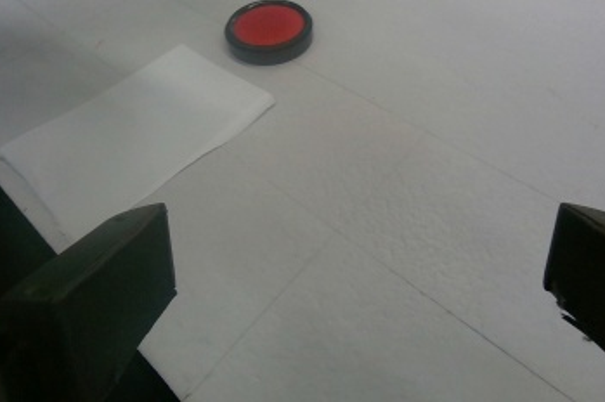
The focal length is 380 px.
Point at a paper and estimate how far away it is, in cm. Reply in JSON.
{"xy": [97, 156], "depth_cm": 24.2}
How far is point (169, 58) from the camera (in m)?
0.295
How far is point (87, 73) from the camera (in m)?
0.289
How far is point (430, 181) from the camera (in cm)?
22.1
